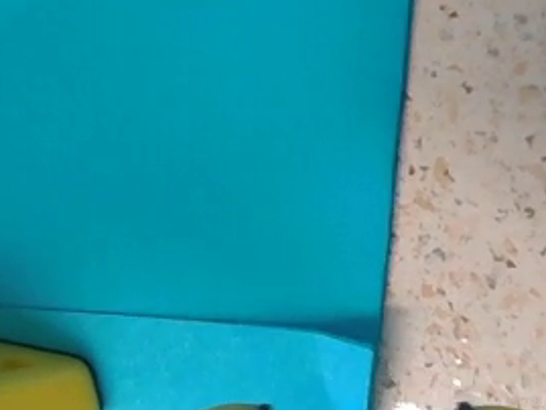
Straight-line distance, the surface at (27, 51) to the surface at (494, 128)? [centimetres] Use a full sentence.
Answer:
The straight-line distance between the surface at (27, 51) and the surface at (494, 128) is 8.6 centimetres.
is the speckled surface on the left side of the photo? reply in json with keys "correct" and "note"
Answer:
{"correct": false, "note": "the speckled surface is on the right side"}
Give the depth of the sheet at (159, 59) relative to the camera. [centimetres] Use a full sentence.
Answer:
The sheet at (159, 59) lies at roughly 14.9 centimetres from the camera.
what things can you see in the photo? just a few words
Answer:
blue paper, a speckled surface, bits of yellow objects
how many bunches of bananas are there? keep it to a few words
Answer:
none in view
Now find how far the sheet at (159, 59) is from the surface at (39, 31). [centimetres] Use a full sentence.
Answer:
The 3D distance between the surface at (39, 31) and the sheet at (159, 59) comes to 2.2 centimetres.
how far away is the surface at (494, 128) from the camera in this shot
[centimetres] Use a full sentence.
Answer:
From the lens, the surface at (494, 128) is about 13.6 centimetres away.
